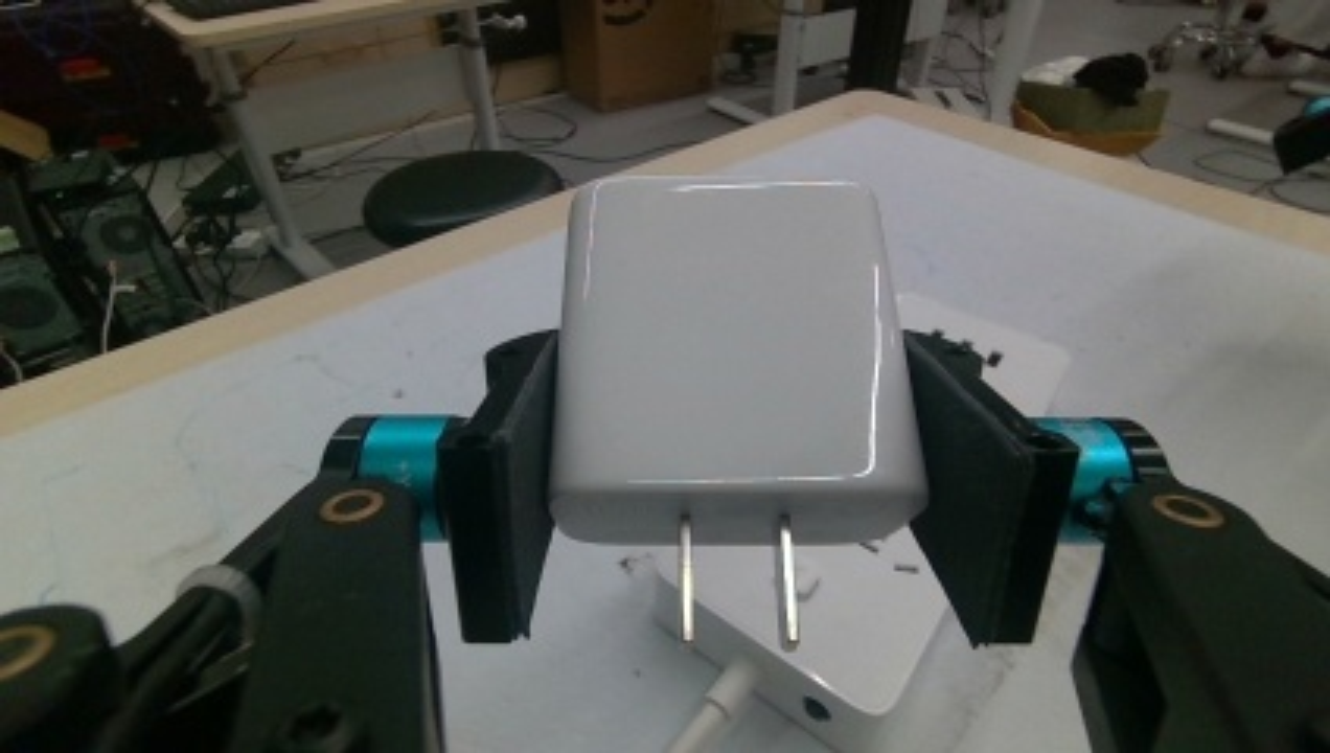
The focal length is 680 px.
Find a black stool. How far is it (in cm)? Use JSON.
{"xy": [450, 189], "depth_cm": 104.6}
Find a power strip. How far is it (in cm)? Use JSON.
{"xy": [832, 682], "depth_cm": 19.7}
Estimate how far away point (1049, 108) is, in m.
2.004
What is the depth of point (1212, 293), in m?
0.408
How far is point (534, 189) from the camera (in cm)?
104.5
